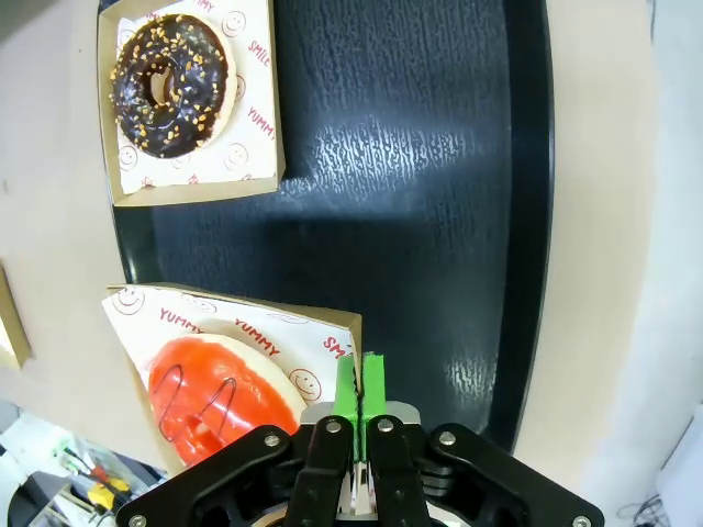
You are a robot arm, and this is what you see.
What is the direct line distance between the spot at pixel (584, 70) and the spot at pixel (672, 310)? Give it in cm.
115.3 cm
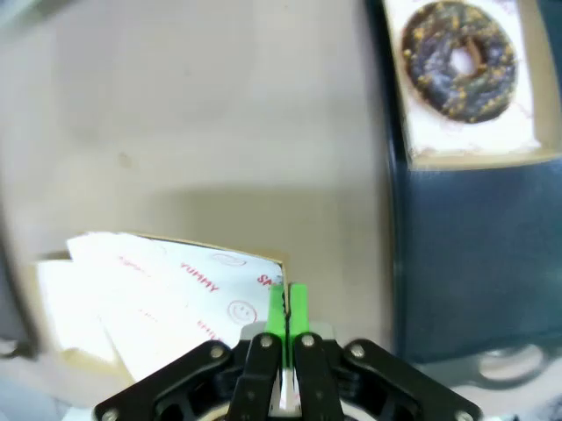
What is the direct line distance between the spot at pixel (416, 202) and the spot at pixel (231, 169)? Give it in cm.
15.2 cm
